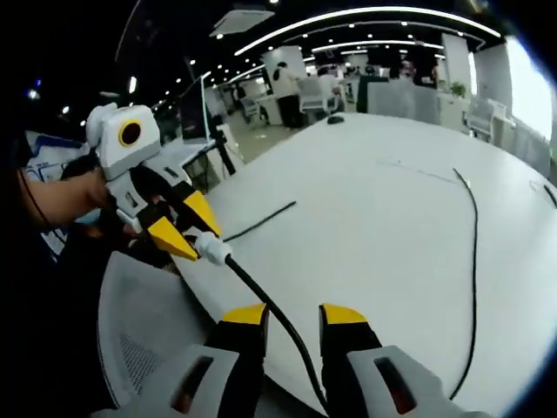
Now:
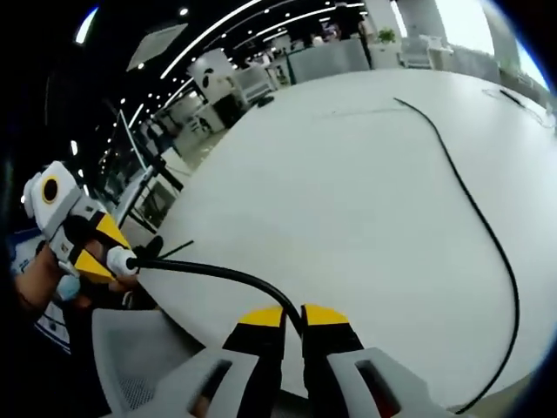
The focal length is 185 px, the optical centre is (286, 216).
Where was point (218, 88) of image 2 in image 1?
[287, 85]
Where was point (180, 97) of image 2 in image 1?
[247, 79]
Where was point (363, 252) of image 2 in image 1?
[387, 297]
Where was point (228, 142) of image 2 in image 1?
[290, 146]
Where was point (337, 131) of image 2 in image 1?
[396, 182]
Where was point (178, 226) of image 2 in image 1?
[222, 205]
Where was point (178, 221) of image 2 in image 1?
[223, 200]
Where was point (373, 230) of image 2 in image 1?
[401, 282]
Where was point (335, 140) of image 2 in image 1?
[393, 190]
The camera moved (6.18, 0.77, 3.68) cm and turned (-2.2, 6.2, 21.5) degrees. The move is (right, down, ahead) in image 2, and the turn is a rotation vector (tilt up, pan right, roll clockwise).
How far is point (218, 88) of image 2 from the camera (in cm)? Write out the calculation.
Match in image 1: (287, 85)
Lens distortion: too large to triangulate
Depth by eye ≈ 273.0 cm
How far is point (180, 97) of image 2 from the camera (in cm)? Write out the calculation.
Match in image 1: (247, 79)
Lens distortion: too large to triangulate
Depth by eye ≈ 414.0 cm
